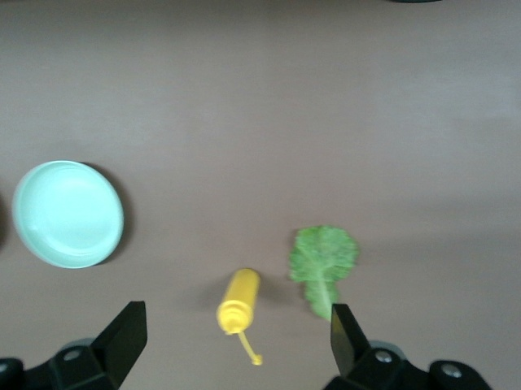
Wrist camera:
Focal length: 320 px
Spin the picture a full turn in its own plane. Which side of the yellow squeeze bottle located at x=236, y=308 is the lettuce leaf on then, right or left?
[A] right [B] left
=> [A] right
Would it be a mistake to describe the lettuce leaf as being to the right of the yellow squeeze bottle located at x=236, y=308 in this photo?
[A] yes [B] no
=> [B] no
